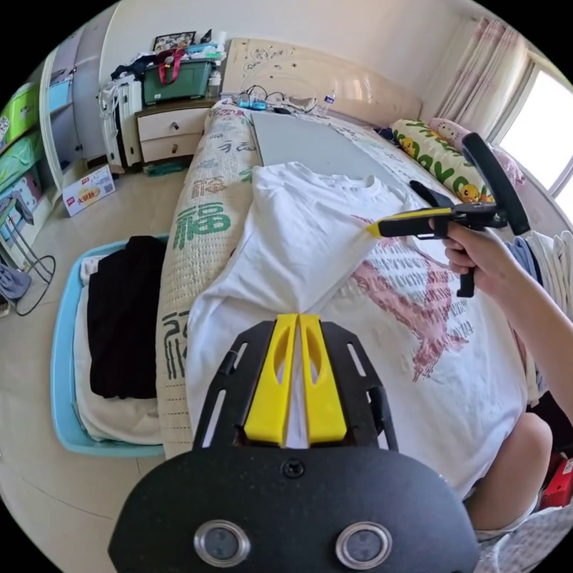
Tell me how far into the scene point 130,300 sits, measured from the camera. Round it.
40 cm
Tell me how far into the scene point 133,351 sits, measured from the camera. Round it.
36 cm
Tell me how far into the scene point 342,167 sits, measured from the camera. Round it.
55 cm
